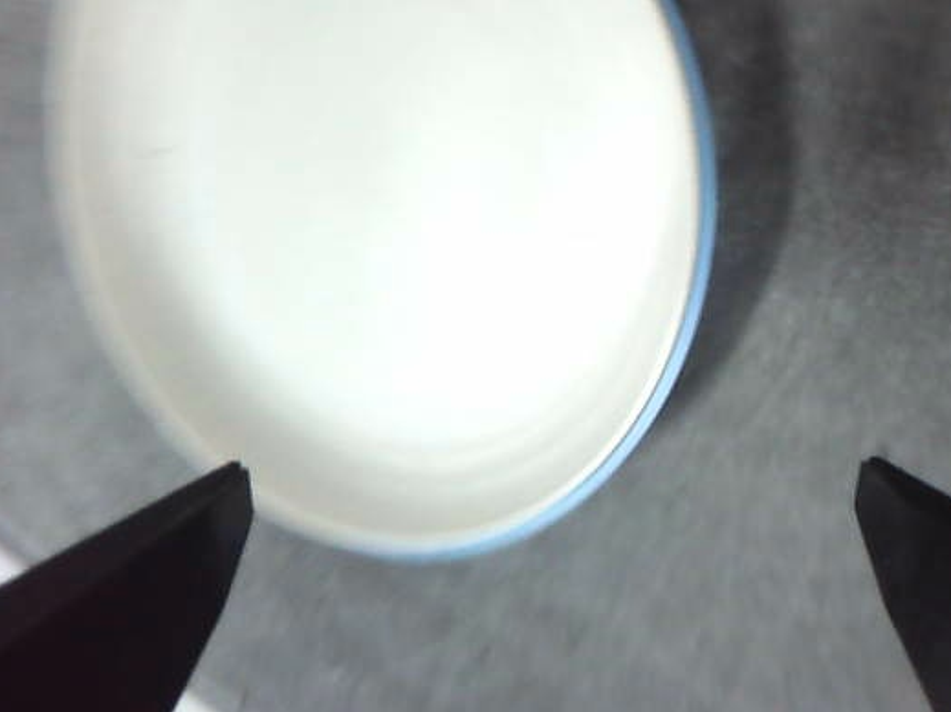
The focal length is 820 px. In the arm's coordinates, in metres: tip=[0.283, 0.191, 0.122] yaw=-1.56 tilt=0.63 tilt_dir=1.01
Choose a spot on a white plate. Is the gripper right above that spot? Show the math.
White plate: pixel (382, 163)
Spot straight below the gripper: (755, 397)
Error right in the image ≈ -0.105 m
Error up in the image ≈ 0.060 m
Image right, in the arm's axes = (cos(yaw), sin(yaw)) = (cos(-1.56), sin(-1.56)) = (0.011, -1.000)
Image up, in the arm's axes = (-sin(yaw), cos(yaw)) = (1.000, 0.011)
Move = error right × image right + error up × image up = -0.105 × (0.011, -1.000) + 0.060 × (1.000, 0.011) = (0.059, 0.106) m
New position = tip + move = (0.283, 0.191) + (0.059, 0.106) = (0.342, 0.297) m
Distance to move = √(0.059² + 0.106²) = 0.121 m
Lined up (within 0.02 m)? 0.121 ≥ 0.02, so no
